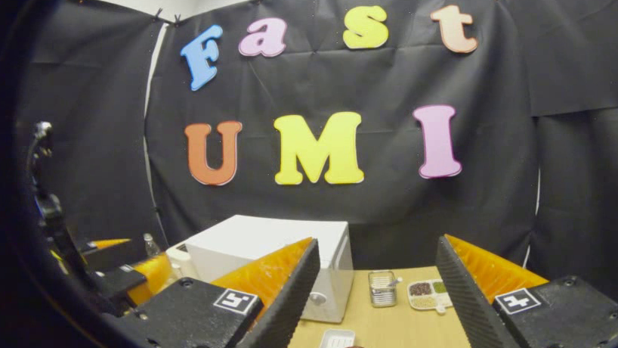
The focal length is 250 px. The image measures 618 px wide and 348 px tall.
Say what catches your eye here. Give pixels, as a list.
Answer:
- small white tray (329, 347)

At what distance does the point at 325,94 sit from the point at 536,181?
0.967m

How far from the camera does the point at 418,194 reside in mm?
834

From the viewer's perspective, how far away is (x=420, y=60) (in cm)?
76.3

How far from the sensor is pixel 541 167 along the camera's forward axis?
0.603 meters

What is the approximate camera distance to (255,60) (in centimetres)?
95.7

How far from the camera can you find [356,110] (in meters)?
0.890

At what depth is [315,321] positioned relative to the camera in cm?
56.4

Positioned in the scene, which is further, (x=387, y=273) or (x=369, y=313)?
(x=387, y=273)

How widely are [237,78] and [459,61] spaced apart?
0.964 meters

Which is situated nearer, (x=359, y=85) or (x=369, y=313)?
(x=369, y=313)

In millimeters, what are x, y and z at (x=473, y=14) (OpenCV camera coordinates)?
(662, -780, 630)

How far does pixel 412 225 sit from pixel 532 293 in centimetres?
88.9

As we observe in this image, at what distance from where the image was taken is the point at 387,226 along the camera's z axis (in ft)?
2.933

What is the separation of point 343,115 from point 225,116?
53.4 cm

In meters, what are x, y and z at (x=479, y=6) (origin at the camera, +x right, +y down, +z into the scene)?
(0.701, -0.844, 0.605)

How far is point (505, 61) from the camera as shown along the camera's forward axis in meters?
0.617
